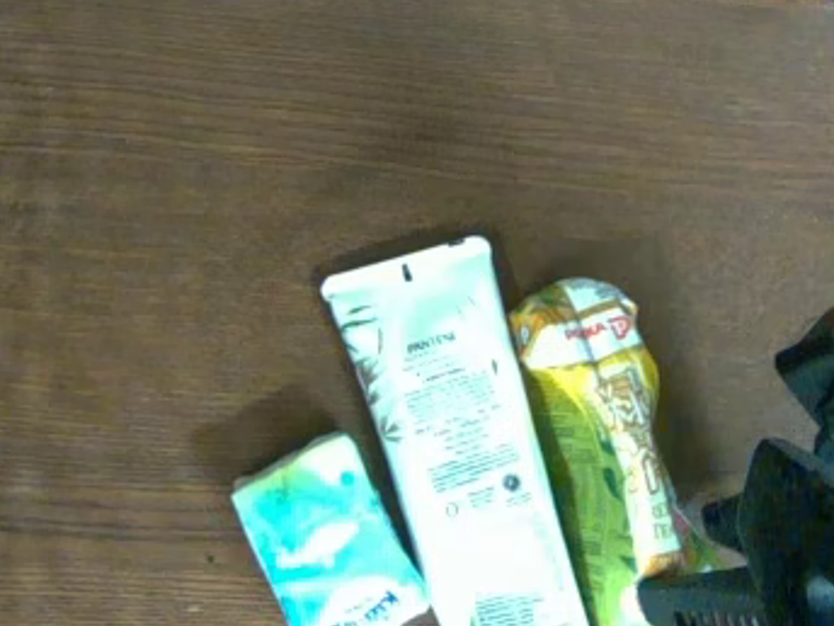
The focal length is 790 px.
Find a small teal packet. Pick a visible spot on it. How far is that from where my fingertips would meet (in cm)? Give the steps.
Where the fingertips would meet: pixel (354, 489), depth ≈ 9.5 cm
Small teal packet: pixel (335, 561), depth ≈ 30.4 cm
Forward = object depth - fingertip depth = 30.4 - 9.5 = 20.9 cm
Right of the fingertips ≈ -0.9 cm
Down from the fingertips ≈ 10.2 cm
Distance = √(forward² + right² + down²) = √(20.9² + (-0.9)² + 10.2²) = 23.3 cm
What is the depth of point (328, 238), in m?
0.362
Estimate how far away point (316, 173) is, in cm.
36.8
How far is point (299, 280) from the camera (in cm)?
35.6
